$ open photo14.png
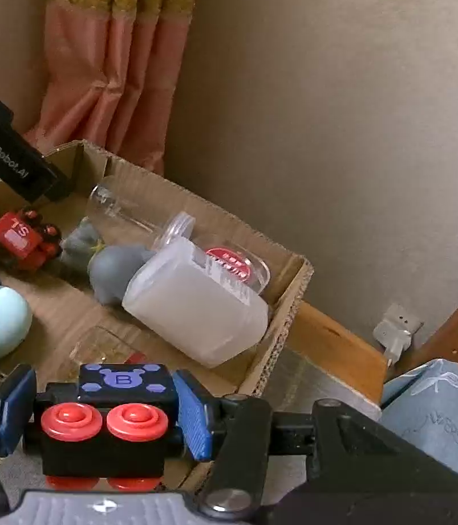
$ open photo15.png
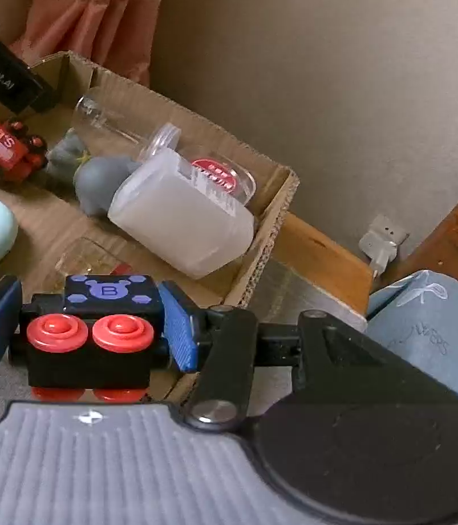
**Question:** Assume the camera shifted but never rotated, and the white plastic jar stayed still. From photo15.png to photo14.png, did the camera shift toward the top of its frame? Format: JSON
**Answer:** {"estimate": "yes"}

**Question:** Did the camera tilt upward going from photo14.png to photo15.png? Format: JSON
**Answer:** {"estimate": "no"}

